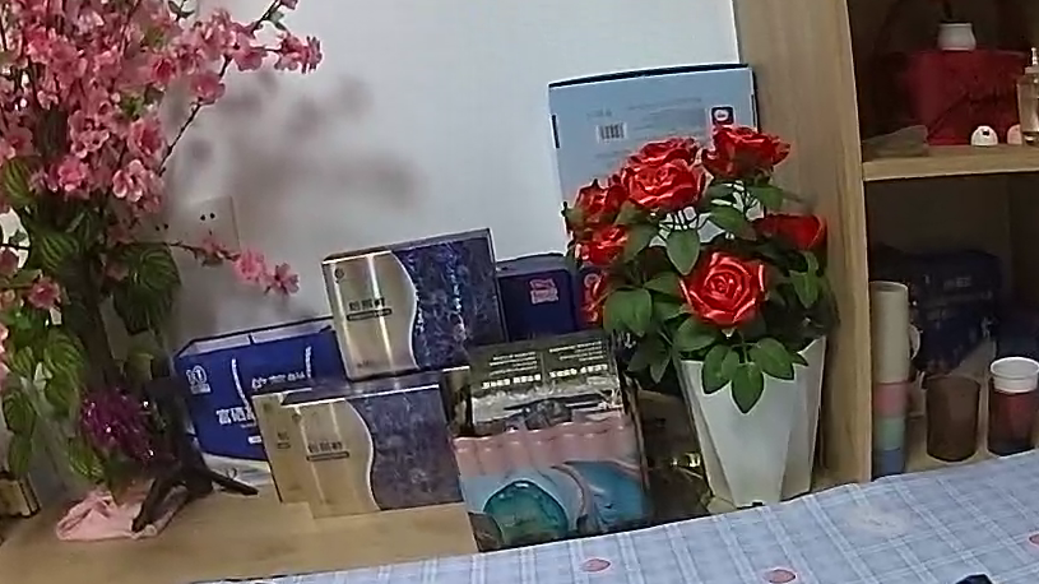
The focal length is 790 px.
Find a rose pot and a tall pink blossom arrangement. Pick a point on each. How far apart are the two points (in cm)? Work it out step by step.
Rose pot: at (757, 454), depth ≈ 85.5 cm
Tall pink blossom arrangement: at (92, 56), depth ≈ 73.2 cm
Gap in the image plane ≈ 90.8 cm
Depth gap = 85.5 − 73.2 = 12.3 cm
Straight-line distance = √(gap in the image plane² + depth gap²) = √(90.8² + 12.3²) = 91.6 cm
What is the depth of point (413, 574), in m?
0.777
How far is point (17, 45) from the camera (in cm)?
69.3
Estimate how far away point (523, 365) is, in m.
0.961
